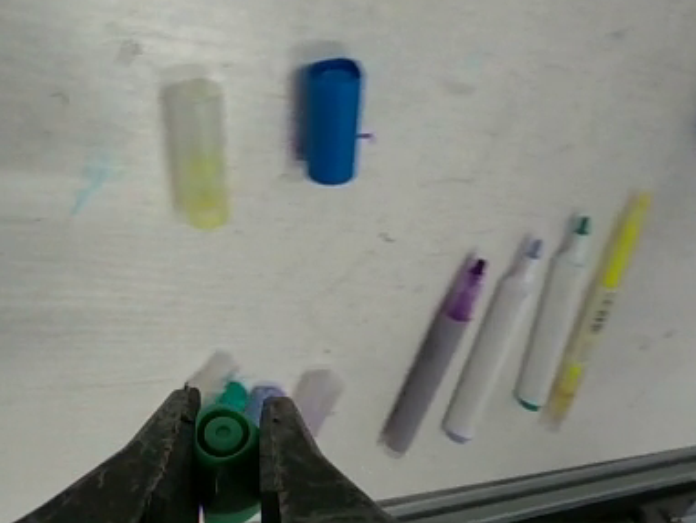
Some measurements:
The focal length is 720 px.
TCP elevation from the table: 8 cm
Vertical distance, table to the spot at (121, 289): 0 cm
